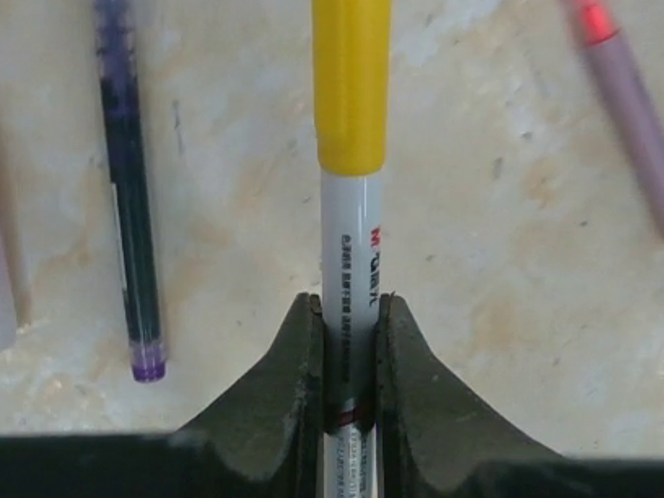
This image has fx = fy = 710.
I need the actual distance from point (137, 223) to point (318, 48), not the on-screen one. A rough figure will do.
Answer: 11 centimeters
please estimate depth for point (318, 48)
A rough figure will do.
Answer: 10 centimeters
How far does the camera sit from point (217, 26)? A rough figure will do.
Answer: 19 centimeters
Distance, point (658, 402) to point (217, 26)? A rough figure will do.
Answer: 20 centimeters
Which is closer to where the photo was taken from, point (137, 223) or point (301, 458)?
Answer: point (301, 458)
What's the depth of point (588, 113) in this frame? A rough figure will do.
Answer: 21 centimeters
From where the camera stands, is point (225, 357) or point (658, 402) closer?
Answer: point (225, 357)
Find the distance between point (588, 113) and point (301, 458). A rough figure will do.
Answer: 17 centimeters
